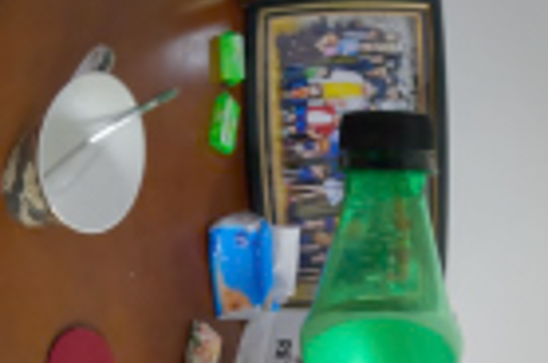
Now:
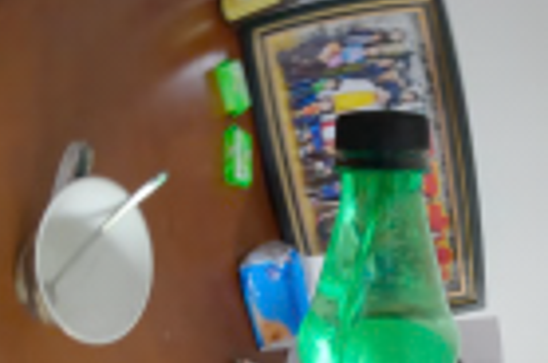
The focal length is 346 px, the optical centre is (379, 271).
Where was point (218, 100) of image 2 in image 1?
[217, 67]
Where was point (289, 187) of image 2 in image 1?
[267, 164]
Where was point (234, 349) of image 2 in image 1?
[193, 309]
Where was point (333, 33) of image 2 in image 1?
[332, 25]
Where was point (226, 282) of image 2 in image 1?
[195, 241]
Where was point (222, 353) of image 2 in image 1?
[181, 311]
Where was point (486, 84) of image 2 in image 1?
[468, 93]
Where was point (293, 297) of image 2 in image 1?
[258, 268]
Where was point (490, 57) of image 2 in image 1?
[476, 68]
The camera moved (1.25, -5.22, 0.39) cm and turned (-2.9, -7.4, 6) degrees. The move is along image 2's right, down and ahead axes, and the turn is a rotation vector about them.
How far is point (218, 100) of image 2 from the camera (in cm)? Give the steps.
Same point in image 1: (217, 67)
Lens distortion: too large to triangulate
Estimated depth ≈ 41.6 cm
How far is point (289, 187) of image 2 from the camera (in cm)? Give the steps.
Same point in image 1: (267, 164)
Lens distortion: too large to triangulate
Estimated depth ≈ 56.7 cm
